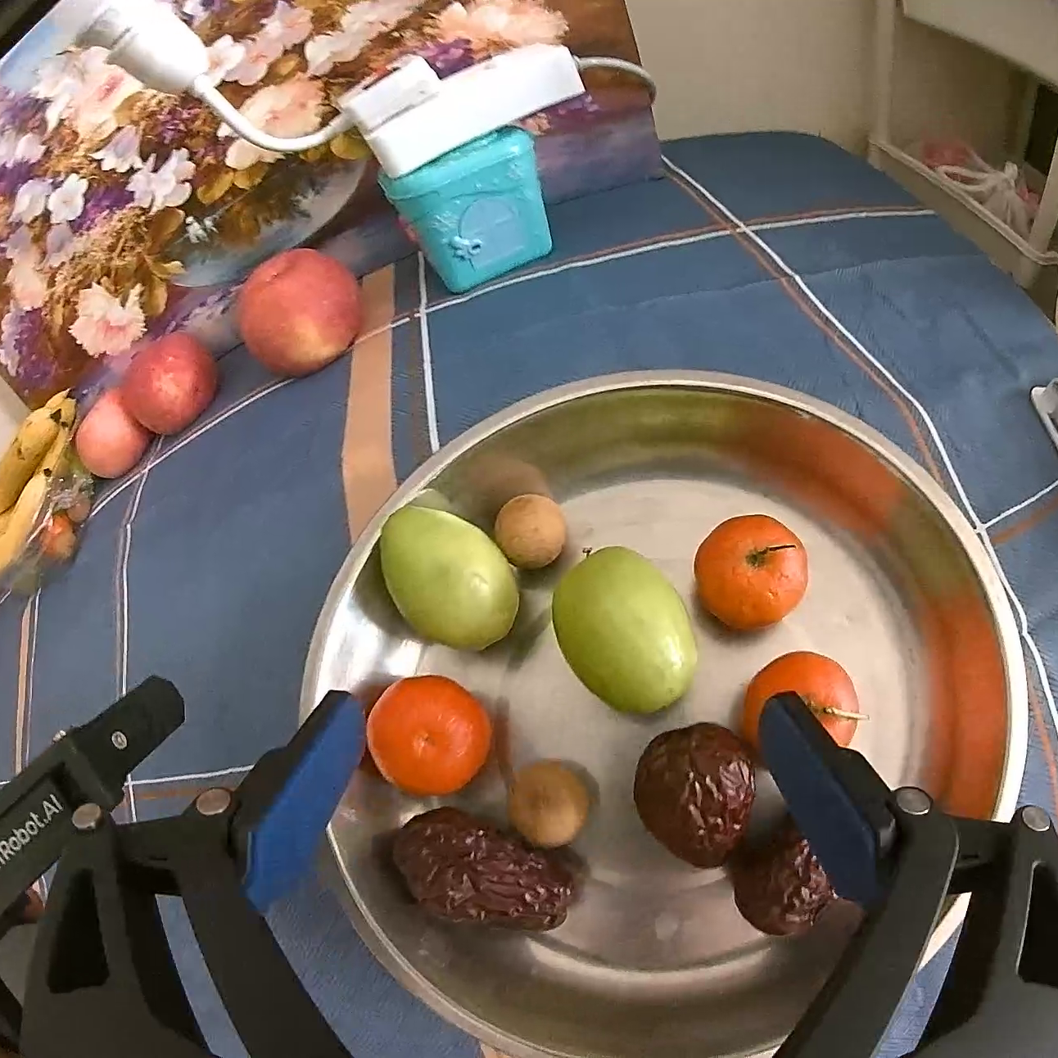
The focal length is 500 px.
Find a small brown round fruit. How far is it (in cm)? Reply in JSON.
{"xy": [531, 523], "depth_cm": 17.0}
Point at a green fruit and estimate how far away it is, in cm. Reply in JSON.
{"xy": [622, 627], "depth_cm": 13.3}
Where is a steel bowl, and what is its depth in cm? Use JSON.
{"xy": [653, 963], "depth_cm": 11.9}
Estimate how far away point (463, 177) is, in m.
0.194
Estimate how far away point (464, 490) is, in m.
0.177
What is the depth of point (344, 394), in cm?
23.7
